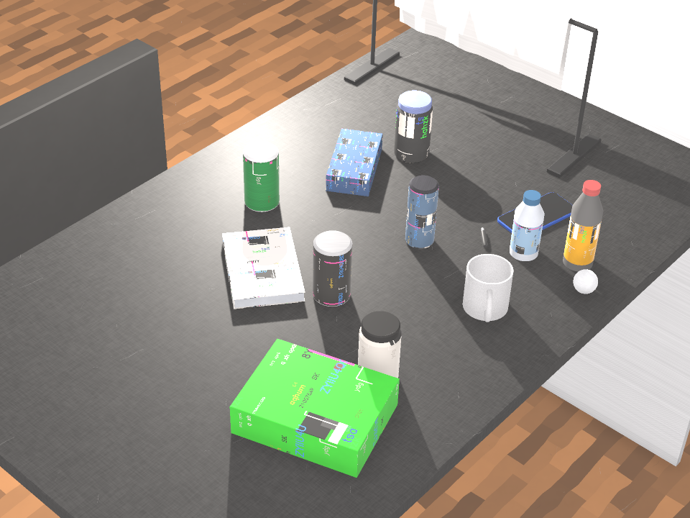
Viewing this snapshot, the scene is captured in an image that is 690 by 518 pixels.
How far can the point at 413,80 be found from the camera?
2.736 meters

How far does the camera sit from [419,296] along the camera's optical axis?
220.5 centimetres

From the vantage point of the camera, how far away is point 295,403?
6.310ft

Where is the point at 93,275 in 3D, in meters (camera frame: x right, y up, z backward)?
(-0.443, -0.029, -2.228)

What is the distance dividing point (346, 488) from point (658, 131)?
3.741 ft

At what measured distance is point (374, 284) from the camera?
87.67 inches

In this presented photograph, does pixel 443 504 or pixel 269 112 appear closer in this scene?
pixel 269 112

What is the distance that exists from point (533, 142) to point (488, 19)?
10.63 inches

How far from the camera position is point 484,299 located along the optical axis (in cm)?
213.1

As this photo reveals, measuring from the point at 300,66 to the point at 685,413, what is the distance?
6.587ft

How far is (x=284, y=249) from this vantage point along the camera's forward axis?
2.260m

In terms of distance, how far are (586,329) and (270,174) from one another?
0.636m

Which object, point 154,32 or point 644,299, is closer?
point 644,299

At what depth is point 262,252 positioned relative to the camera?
7.392 feet

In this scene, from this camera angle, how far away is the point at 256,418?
1906 millimetres

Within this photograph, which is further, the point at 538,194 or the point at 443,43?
the point at 443,43

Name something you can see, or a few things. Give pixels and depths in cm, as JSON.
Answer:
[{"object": "box", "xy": [315, 406], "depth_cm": 191.9}, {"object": "jar", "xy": [413, 126], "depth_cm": 244.3}]

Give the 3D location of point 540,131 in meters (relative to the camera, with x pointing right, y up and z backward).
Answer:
(0.403, 0.263, -2.602)
